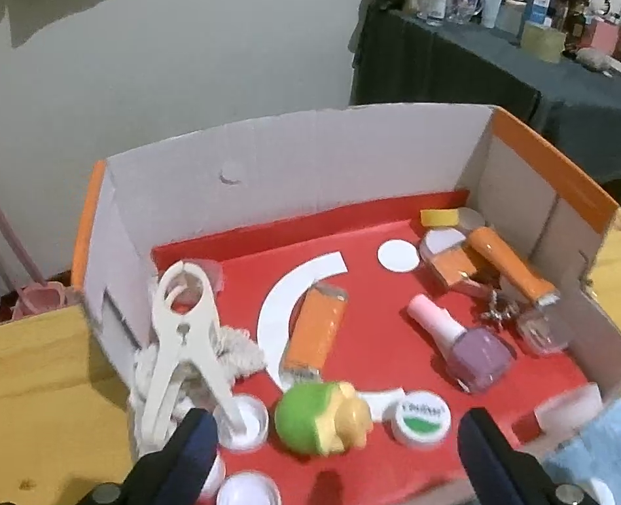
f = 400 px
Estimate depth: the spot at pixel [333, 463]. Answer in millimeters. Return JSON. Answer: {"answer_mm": 187}
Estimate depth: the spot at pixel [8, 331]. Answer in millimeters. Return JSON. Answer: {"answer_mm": 265}
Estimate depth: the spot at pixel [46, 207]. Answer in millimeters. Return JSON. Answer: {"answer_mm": 1028}
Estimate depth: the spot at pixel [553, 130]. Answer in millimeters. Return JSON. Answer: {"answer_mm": 521}
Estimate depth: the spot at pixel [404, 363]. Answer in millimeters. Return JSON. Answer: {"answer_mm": 235}
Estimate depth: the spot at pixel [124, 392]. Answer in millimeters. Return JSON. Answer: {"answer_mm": 229}
